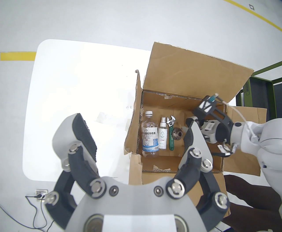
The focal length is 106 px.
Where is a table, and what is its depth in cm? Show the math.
Pixel: (76, 77)
Edge pixels: (26, 107), (127, 120)
Span in pixels = sqrt((127 - 26)^2 + (120 - 107)^2) = 102 px
Real span: about 41.2 cm
Depth = focal length * real span / span in pixels = 106 * 41.2 / 102 = 42.8 cm
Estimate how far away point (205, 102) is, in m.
0.270
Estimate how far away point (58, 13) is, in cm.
102.0
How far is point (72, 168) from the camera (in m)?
0.066
